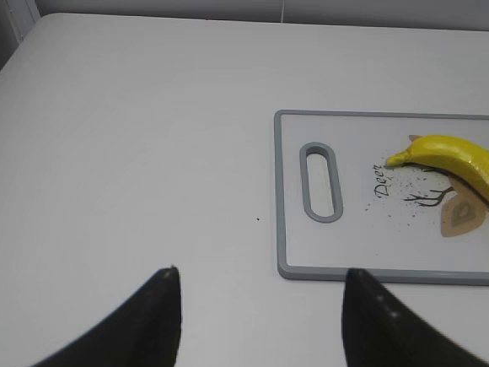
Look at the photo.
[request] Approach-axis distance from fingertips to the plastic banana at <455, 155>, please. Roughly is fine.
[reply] around 318 mm
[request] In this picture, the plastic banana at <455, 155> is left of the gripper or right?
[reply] right
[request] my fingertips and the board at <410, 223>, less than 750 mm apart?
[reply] yep
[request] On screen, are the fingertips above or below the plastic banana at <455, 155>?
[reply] below
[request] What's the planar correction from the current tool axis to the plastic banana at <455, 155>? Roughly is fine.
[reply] right by 205 mm and down by 46 mm
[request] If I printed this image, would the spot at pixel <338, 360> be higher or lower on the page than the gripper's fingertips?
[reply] lower
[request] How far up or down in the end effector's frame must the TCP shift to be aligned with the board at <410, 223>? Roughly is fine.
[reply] down by 103 mm
